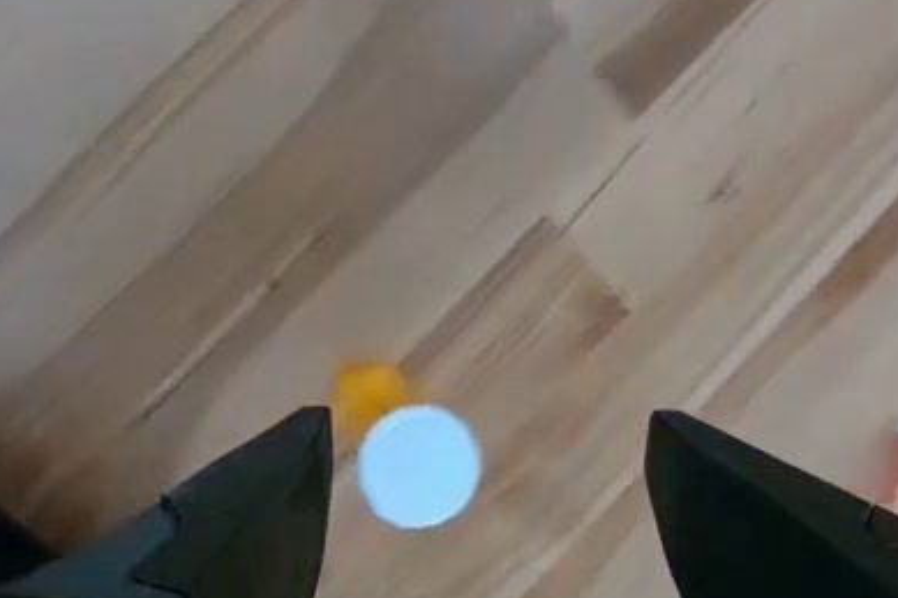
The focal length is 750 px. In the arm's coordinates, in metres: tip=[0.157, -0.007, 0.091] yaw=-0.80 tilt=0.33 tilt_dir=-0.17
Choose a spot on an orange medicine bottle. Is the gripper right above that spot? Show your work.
Orange medicine bottle: at (418, 467)
Where the gripper would land: (364, 318)
Offset right in the image ≈ 0.003 m
Offset up in the image ≈ -0.028 m
Image right, in the arm's axes = (cos(yaw), sin(yaw)) = (cos(-0.80), sin(-0.80)) = (0.697, -0.717)
Image up, in the arm's axes = (-sin(yaw), cos(yaw)) = (0.717, 0.697)
Move = offset right * image right + offset up * image up = 0.003 * (0.697, -0.717) + (-0.028) * (0.717, 0.697) = (-0.018, -0.022) m
Target = tip + move = (0.157, -0.007) + (-0.018, -0.022) = (0.139, -0.029) m
Distance to move = sqrt((-0.018)^2 + (-0.022)^2) = 0.028 m
Lined up (within 0.02 m)? 0.028 >= 0.02, so no
